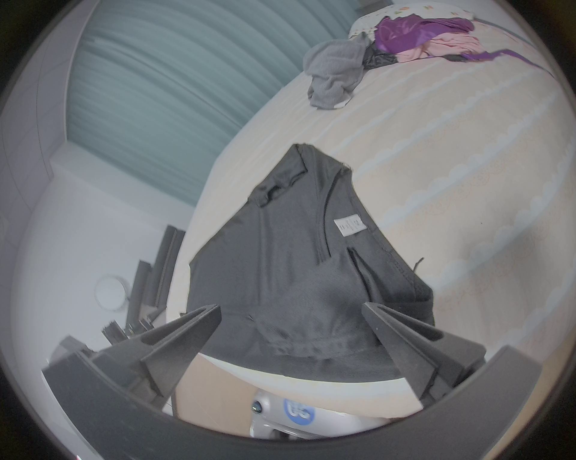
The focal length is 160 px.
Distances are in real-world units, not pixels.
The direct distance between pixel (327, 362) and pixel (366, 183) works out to 20.4 cm.
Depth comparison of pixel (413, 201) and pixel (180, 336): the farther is pixel (413, 201).
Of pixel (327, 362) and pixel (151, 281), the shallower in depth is pixel (327, 362).
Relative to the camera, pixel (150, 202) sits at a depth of 186.2 cm.
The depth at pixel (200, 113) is 118.0 cm.
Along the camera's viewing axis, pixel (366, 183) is 17.6 cm out.
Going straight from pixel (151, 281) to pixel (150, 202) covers 117.4 cm.
